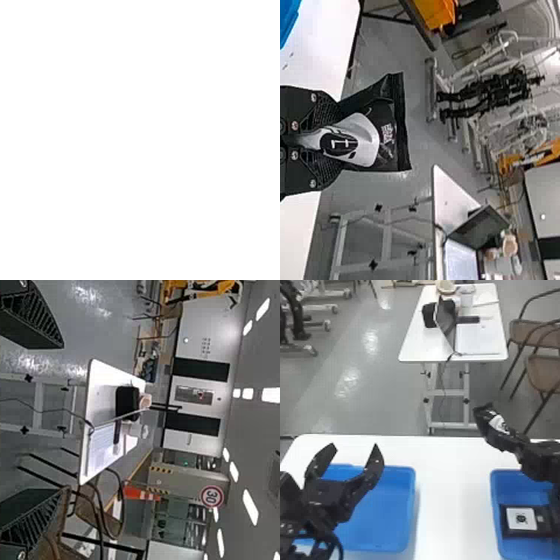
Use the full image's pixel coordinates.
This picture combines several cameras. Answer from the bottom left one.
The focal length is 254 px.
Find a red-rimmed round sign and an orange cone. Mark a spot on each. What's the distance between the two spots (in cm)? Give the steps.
Red-rimmed round sign: at (211, 496), depth ≈ 482.0 cm
Orange cone: at (140, 494), depth ≈ 479.1 cm
Gap in the image plane ≈ 135.9 cm
Depth gap = 482.0 − 479.1 = 2.9 cm
Total distance = √(gap in the image plane² + depth gap²) = √(135.9² + 2.9²) = 135.9 cm
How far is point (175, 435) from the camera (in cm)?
1000.1
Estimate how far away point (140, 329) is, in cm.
460.9
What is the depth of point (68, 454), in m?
2.555
